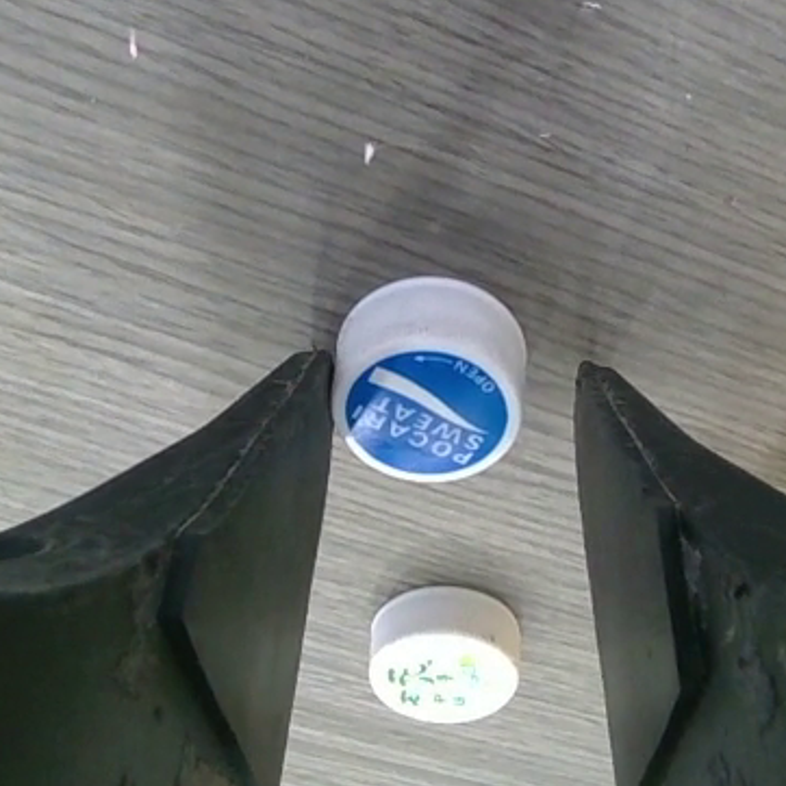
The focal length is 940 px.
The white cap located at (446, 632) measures 28 millimetres across.
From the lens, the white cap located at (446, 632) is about 177 millimetres away.
